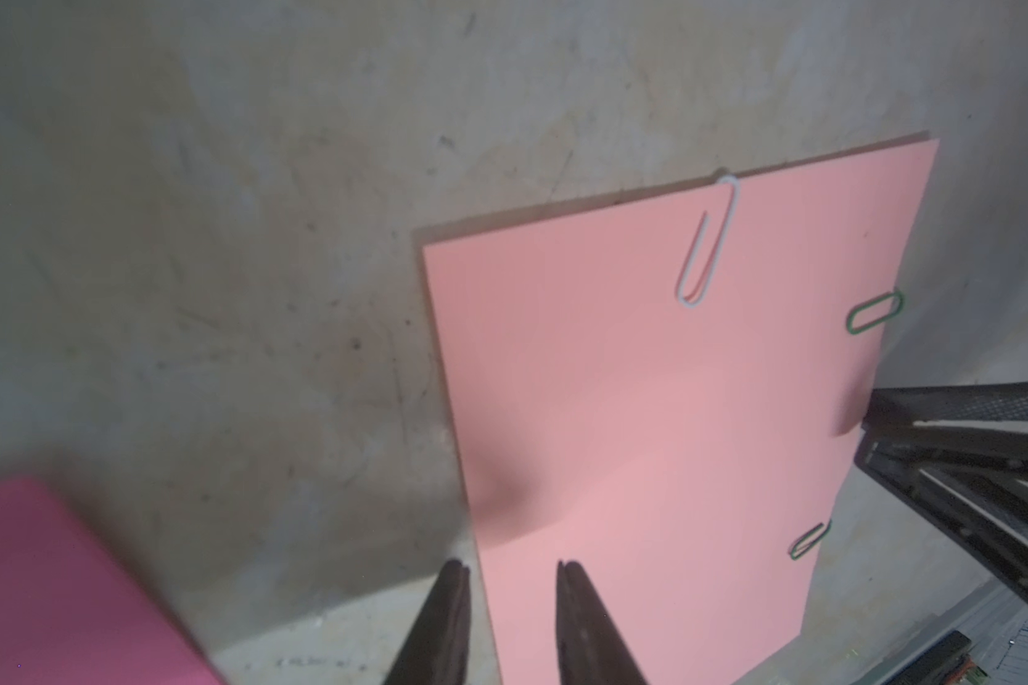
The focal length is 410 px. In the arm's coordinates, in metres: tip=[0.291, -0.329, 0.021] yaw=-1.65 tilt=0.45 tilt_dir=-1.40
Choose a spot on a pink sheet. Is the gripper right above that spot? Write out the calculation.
Pink sheet: pixel (656, 424)
Where the gripper would land: (490, 554)
Error right in the picture ≈ 0.046 m
Error up in the picture ≈ 0.023 m
Picture right, in the arm's axes = (cos(yaw), sin(yaw)) = (cos(-1.65), sin(-1.65)) = (-0.079, -0.997)
Picture up, in the arm's axes = (-sin(yaw), cos(yaw)) = (0.997, -0.079)
Move = error right × picture right + error up × picture up = 0.046 × (-0.079, -0.997) + 0.023 × (0.997, -0.079) = (0.019, -0.048) m
Goal = tip + move = (0.291, -0.329) + (0.019, -0.048) = (0.310, -0.377) m
Distance to move = √(0.019² + (-0.048)²) = 0.052 m
Lined up (within 0.02 m)? 0.052 ≥ 0.02, so no
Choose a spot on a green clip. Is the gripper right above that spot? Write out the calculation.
Green clip: pixel (804, 545)
Where the gripper would land: (490, 554)
Error right in the picture ≈ 0.141 m
Error up in the picture ≈ -0.055 m (as if seen from straight overhead; perspective puts the point's pixel above the landing spot)
Picture right, in the arm's axes = (cos(yaw), sin(yaw)) = (cos(-1.65), sin(-1.65)) = (-0.079, -0.997)
Picture up, in the arm's axes = (-sin(yaw), cos(yaw)) = (0.997, -0.079)
Move = error right × picture right + error up × picture up = 0.141 × (-0.079, -0.997) + (-0.055) × (0.997, -0.079) = (-0.066, -0.136) m
Goal = tip + move = (0.291, -0.329) + (-0.066, -0.136) = (0.225, -0.465) m
Distance to move = √((-0.066)² + (-0.136)²) = 0.151 m
Lined up (within 0.02 m)? 0.151 ≥ 0.02, so no
